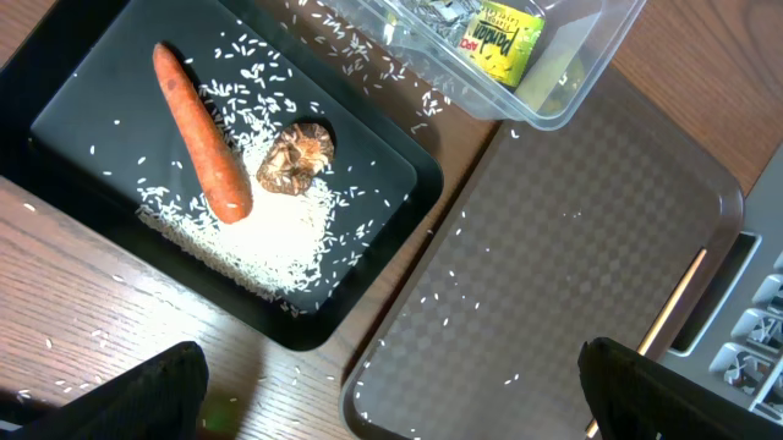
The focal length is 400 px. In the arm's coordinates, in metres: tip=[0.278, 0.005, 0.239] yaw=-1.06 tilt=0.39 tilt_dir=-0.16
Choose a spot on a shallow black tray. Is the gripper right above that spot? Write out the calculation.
Shallow black tray: pixel (77, 77)
Going straight down, the gripper lands at: (320, 216)
Offset right in the image ≈ -0.168 m
Offset up in the image ≈ 0.103 m
Image right, in the arm's axes = (cos(yaw), sin(yaw)) = (cos(-1.06), sin(-1.06)) = (0.489, -0.872)
Image up, in the arm's axes = (-sin(yaw), cos(yaw)) = (0.872, 0.489)
Move = offset right · image right + offset up · image up = -0.168 · (0.489, -0.872) + 0.103 · (0.872, 0.489) = (0.008, 0.197) m
New position = tip + move = (0.278, 0.005) + (0.008, 0.197) = (0.286, 0.202) m
Length of the move = √(0.008² + 0.197²) = 0.197 m
Lined up (within 0.02 m)? 0.197 ≥ 0.02, so no
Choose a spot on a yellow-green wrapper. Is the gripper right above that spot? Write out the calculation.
Yellow-green wrapper: pixel (504, 29)
Going straight down, the gripper lands at: (320, 216)
Offset right in the image ≈ 0.150 m
Offset up in the image ≈ 0.155 m
Image right, in the arm's axes = (cos(yaw), sin(yaw)) = (cos(-1.06), sin(-1.06)) = (0.489, -0.872)
Image up, in the arm's axes = (-sin(yaw), cos(yaw)) = (0.872, 0.489)
Move = offset right · image right + offset up · image up = 0.150 · (0.489, -0.872) + 0.155 · (0.872, 0.489) = (0.209, -0.055) m
New position = tip + move = (0.278, 0.005) + (0.209, -0.055) = (0.487, -0.050) m
Length of the move = √(0.209² + (-0.055)²) = 0.216 m
Lined up (within 0.02 m)? 0.216 ≥ 0.02, so no
